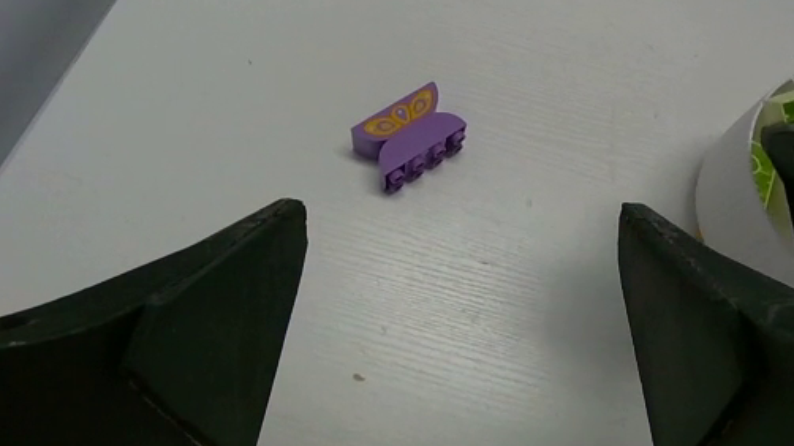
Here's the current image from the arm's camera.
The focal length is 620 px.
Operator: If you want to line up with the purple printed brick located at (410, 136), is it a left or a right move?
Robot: Left.
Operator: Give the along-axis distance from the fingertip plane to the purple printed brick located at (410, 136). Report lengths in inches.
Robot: About 6.7 in.
